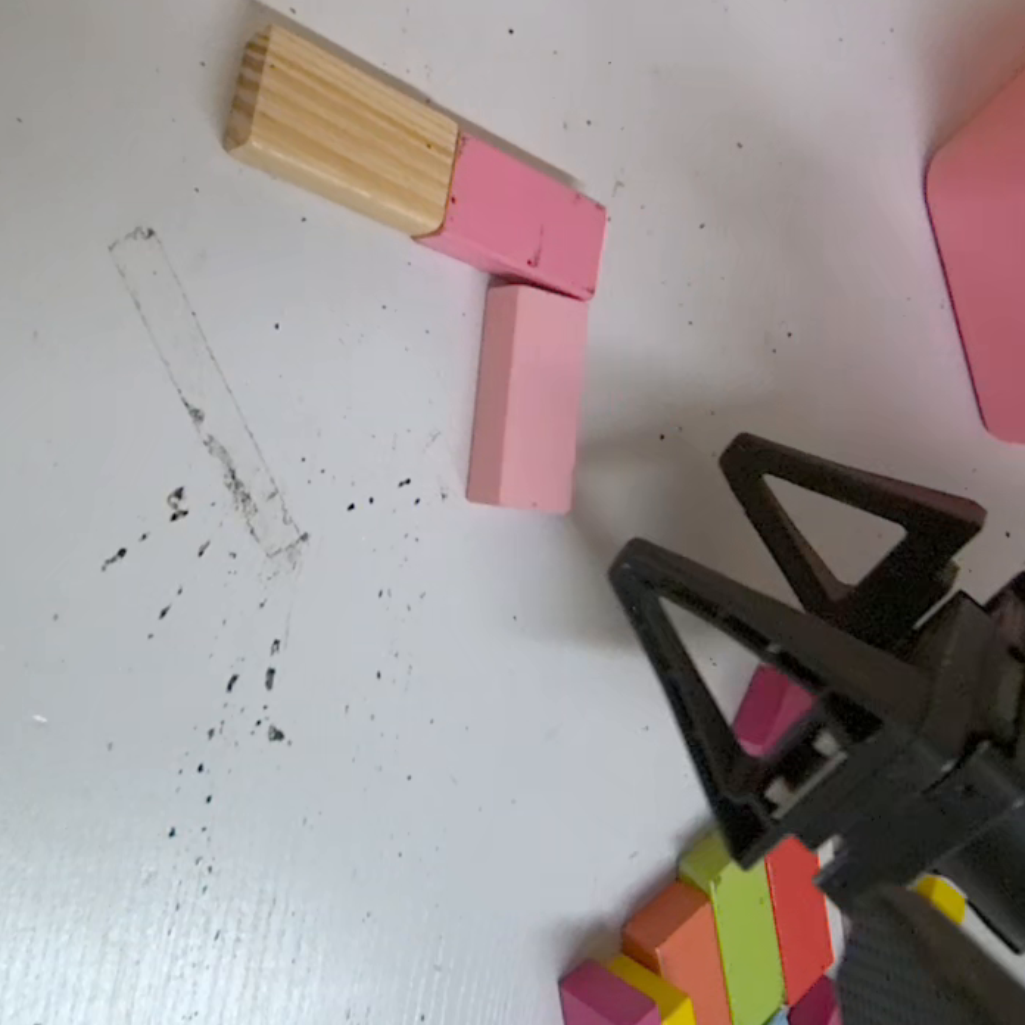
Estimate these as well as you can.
(1) Work out how far the pale pink block at x=532, y=339 is from the camera's viewpoint. I need it in metres. Number only.
Solution: 0.283
(2) Work out how far the wood block at x=326, y=125 is from the camera's viewpoint. I need it in metres. Number only.
Solution: 0.245
(3) Work out how far the yellow block at x=639, y=978 is from the camera's viewpoint. I need it in metres. Number only.
Solution: 0.309
(4) Determine the physical width of the wood block at x=326, y=125. I need it in metres. Number only.
Solution: 0.033
